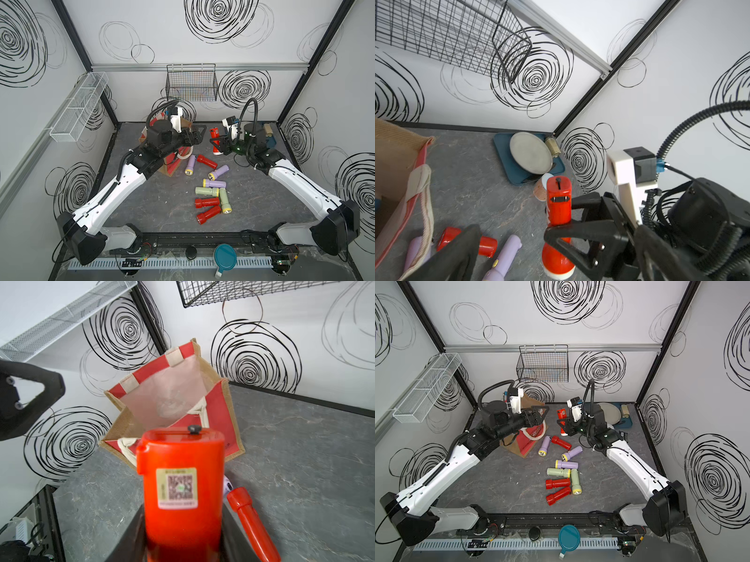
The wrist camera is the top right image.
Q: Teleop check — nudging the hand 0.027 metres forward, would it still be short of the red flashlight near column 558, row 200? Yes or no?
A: yes
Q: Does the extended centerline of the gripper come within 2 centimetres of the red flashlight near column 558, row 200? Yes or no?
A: no
